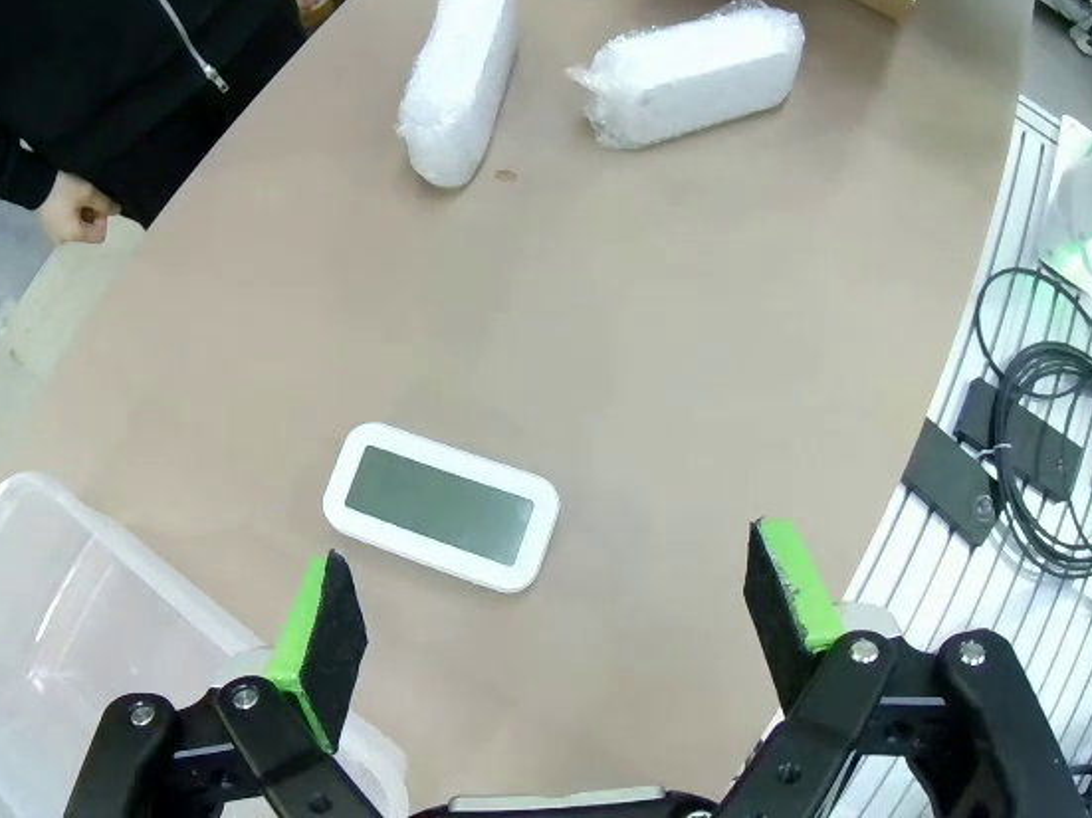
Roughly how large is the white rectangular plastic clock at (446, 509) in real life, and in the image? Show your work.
Actual size ≈ 13.5 cm
Endpoints: (334, 472), (547, 543)
Apparent size = √((547 − 334)² + (543 − 472)²) = 225 px
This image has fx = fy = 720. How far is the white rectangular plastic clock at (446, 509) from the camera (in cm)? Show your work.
Depth = focal length × actual size / apparent size = 720 × 13.5 / 225 = 43.2 cm
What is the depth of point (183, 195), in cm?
55.7
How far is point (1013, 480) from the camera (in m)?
0.530
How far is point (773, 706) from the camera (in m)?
0.401
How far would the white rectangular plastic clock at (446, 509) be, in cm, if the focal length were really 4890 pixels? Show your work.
Depth = focal length × actual size / apparent size = 4890 × 13.5 / 225 = 293.4 cm
